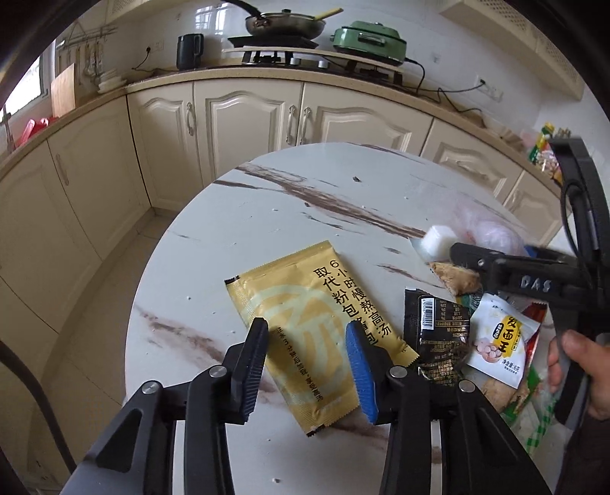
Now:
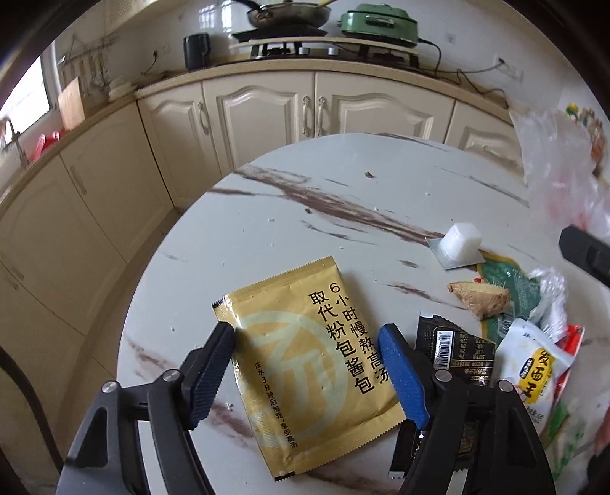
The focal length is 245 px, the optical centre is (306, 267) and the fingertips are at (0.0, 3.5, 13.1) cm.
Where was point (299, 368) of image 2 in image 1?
[315, 329]
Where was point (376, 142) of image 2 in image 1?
[361, 152]
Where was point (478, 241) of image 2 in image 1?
[453, 240]
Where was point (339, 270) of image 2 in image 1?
[335, 251]
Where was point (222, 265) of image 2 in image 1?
[234, 244]
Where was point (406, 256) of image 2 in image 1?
[390, 245]
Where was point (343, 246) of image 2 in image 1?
[338, 234]
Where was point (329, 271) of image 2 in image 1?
[328, 252]
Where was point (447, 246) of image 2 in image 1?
[427, 244]
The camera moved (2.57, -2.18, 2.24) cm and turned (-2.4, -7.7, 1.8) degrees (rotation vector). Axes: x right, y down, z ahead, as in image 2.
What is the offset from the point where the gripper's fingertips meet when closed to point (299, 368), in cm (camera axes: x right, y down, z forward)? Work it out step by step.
Match in image 1: (315, 329)
Lens distortion: small
Corrected for the turn = (315, 329) rotated by (2.4, 7.7, -1.8) degrees = (350, 318)
Disparity in x = 350 - 299 = 51 px
Pixels from centre = 350 - 306 = 44 px
Depth = (focal length · move right - pixels from centre · move ahead) / disparity = (245 · 2.57 - 44 · 2.24) / 51 = (629.65 - 98.56) / 51 = 531.09 / 51 = 10.4 cm
Right of the camera ≈ -0.3 cm
Down from the camera ≈ 4.5 cm
From the fingertips = (right, down, depth) - fingertips = (-0.3, 4.5, 10.4) - (0.0, 3.5, 13.1) = (-0.3, 1.0, -2.7) cm
Is that point where the fingertips would close? maybe
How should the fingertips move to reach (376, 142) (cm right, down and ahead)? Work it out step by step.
Match in image 1: (361, 152)
Lens distortion: too large to triangulate
Depth ≈ 28.3 cm
Right of the camera ≈ 9.3 cm
Down from the camera ≈ -16.6 cm
From the fingertips = (right, down, depth) - fingertips = (9.3, -16.6, 28.3) - (0.0, 3.5, 13.1) = (9.3, -20.1, 15.2) cm
Is that point where the fingertips would close? no
